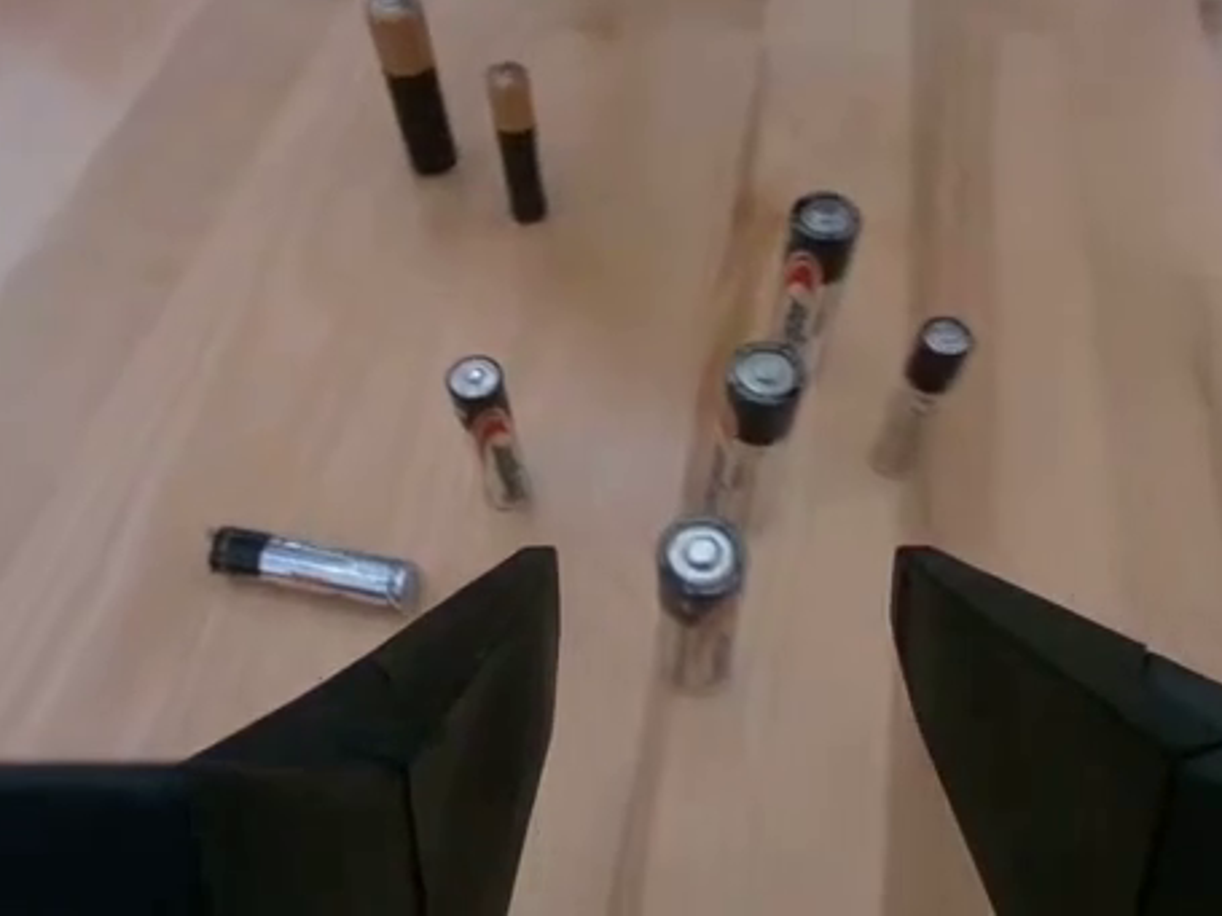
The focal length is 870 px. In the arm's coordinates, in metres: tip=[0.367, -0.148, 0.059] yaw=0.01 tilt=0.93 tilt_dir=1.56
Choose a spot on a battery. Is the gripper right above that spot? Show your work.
Battery: pixel (474, 377)
Spot straight below the gripper: (696, 734)
Offset right in the picture: about -0.041 m
Offset up in the picture: about 0.052 m
Picture right, in the arm's axes = (cos(yaw), sin(yaw)) = (cos(0.01), sin(0.01)) = (1.000, 0.010)
Picture up, in the arm's axes = (-sin(yaw), cos(yaw)) = (-0.010, 1.000)
Move = offset right * picture right + offset up * picture up = -0.041 * (1.000, 0.010) + 0.052 * (-0.010, 1.000) = (-0.042, 0.052) m
Target = tip + move = (0.367, -0.148) + (-0.042, 0.052) = (0.325, -0.096) m
Distance to move = sqrt((-0.042)^2 + 0.052^2) = 0.067 m
Lined up (within 0.02 m)? 0.067 >= 0.02, so no
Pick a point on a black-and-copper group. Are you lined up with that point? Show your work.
Black-and-copper group: pixel (511, 81)
Spot straight below the gripper: (696, 734)
Offset right in the picture: about -0.043 m
Offset up in the picture: about 0.138 m
Picture right, in the arm's axes = (cos(yaw), sin(yaw)) = (cos(0.01), sin(0.01)) = (1.000, 0.010)
Picture up, in the arm's axes = (-sin(yaw), cos(yaw)) = (-0.010, 1.000)
Move = offset right * picture right + offset up * picture up = -0.043 * (1.000, 0.010) + 0.138 * (-0.010, 1.000) = (-0.044, 0.138) m
Target = tip + move = (0.367, -0.148) + (-0.044, 0.138) = (0.323, -0.010) m
Distance to move = sqrt((-0.044)^2 + 0.138^2) = 0.145 m
Lined up (within 0.02 m)? 0.145 >= 0.02, so no
